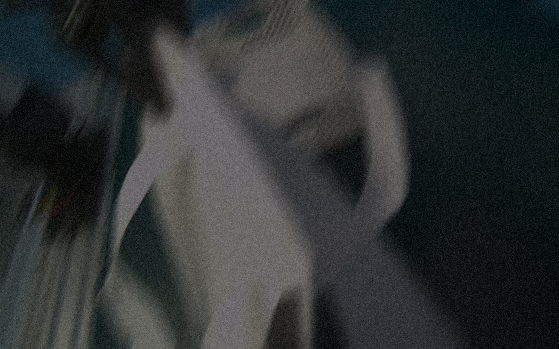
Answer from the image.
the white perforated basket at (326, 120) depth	355 mm
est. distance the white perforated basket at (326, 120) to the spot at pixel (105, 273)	322 mm
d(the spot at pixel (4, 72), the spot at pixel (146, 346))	346 mm
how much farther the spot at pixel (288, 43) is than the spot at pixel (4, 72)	189 mm
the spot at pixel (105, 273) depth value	401 mm
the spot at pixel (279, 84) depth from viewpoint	511 mm
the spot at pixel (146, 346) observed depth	337 mm
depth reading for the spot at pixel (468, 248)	300 mm
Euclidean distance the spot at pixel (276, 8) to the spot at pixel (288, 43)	64 mm
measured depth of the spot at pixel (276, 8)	529 mm
